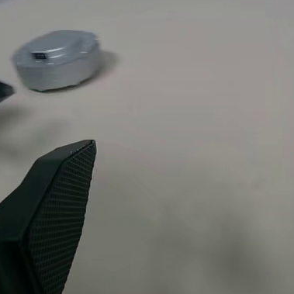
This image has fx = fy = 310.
Find the true width of the lid seen at (58, 60). Reply in plain English.

The real width of the lid seen at (58, 60) is roughly 8.6 centimetres.

Could you estimate how far the lid seen at (58, 60) is from the camera? Reply in plain English.

The image puts the lid seen at (58, 60) at a depth of 30.1 centimetres.

